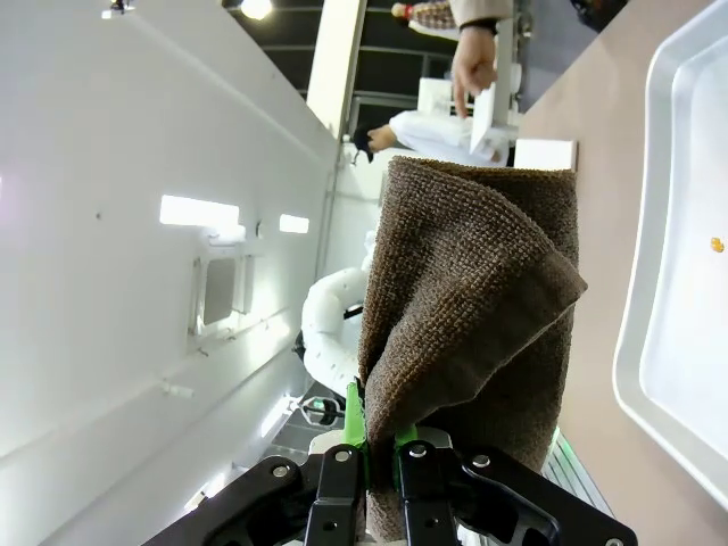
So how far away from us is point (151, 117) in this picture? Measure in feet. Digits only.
6.9
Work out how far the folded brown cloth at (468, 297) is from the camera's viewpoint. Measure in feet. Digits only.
0.3
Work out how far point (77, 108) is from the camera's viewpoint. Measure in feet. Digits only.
5.0
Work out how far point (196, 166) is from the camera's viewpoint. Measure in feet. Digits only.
8.7
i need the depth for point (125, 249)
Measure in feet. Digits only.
6.7
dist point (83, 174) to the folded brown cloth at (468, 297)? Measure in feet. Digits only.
7.1
